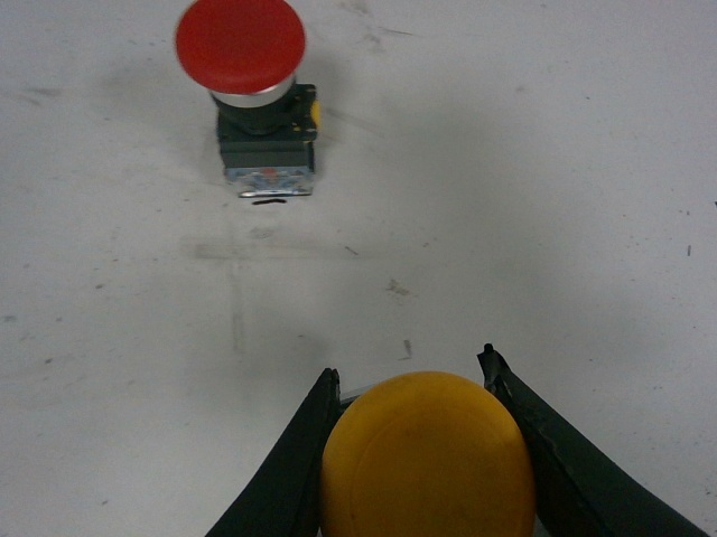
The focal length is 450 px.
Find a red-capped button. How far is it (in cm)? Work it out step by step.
Position in the image: (242, 47)
Edge pixels: (176, 47), (304, 47)
Apparent size = 304 - 176 = 128 px
Real size ≈ 3.7 cm
Depth = focal length · real size / apparent size = 450 · 3.7 / 128 = 13.0 cm
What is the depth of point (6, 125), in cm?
20.2
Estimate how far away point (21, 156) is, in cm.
19.7
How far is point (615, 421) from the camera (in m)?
0.172
